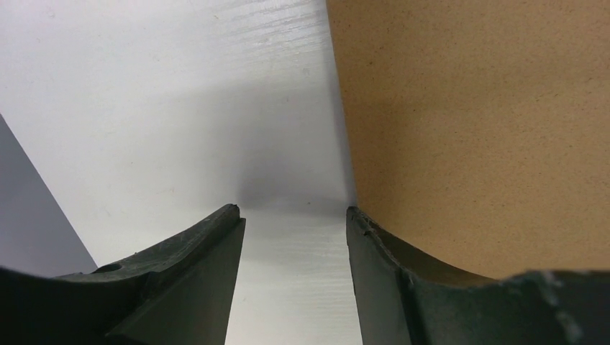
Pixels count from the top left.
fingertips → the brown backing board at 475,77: 9.4 cm
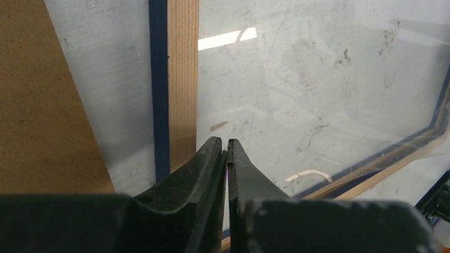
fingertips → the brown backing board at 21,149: 8.5 cm
